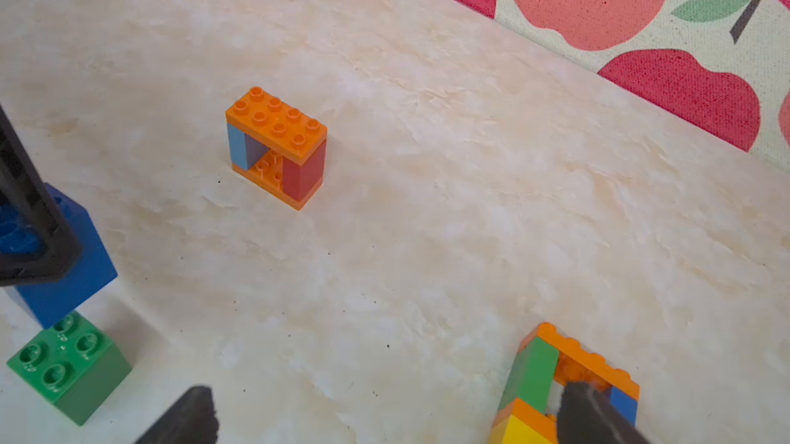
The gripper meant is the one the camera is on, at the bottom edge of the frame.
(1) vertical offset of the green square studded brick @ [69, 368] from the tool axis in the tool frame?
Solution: Move 8.1 centimeters down.
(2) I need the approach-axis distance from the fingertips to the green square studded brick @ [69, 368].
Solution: 7.7 centimeters or so.
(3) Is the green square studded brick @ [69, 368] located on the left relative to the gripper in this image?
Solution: Yep.
